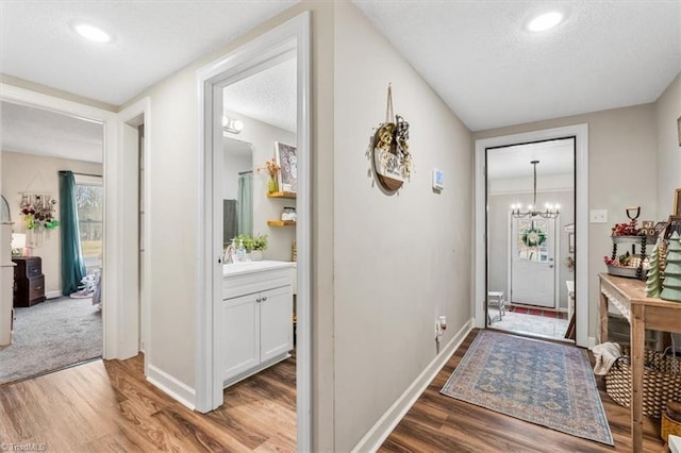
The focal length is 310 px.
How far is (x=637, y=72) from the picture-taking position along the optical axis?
2232mm

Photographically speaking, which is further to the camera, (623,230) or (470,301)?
(470,301)

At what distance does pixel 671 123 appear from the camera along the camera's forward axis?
238 centimetres

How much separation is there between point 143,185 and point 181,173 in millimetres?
1027

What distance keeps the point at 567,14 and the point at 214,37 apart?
192 centimetres

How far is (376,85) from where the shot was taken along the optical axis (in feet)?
5.68

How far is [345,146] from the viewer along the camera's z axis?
4.83 feet

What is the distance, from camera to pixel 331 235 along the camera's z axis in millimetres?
1399

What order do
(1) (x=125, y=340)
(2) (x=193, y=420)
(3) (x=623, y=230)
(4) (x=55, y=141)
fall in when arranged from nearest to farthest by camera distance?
(2) (x=193, y=420) < (3) (x=623, y=230) < (1) (x=125, y=340) < (4) (x=55, y=141)

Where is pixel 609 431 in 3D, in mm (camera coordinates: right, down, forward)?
(1549, 1181, 1805)

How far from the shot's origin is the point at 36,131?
12.8ft

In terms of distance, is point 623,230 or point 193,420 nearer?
point 193,420

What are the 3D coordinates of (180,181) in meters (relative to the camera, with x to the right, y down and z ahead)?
(-1.11, -0.31, 2.17)

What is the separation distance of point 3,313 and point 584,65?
552 centimetres

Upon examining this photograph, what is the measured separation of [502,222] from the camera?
6.21 metres

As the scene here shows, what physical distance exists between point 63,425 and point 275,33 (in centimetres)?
256

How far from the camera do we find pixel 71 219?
18.3ft

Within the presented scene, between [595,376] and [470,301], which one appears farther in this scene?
[470,301]

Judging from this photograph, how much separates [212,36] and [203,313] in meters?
1.66

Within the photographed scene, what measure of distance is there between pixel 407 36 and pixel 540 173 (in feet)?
16.6

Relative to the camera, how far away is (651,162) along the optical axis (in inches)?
109

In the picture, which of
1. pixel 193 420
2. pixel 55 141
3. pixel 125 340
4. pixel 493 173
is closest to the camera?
pixel 193 420

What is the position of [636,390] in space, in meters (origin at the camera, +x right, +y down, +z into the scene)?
(1.48, 0.82, 1.57)
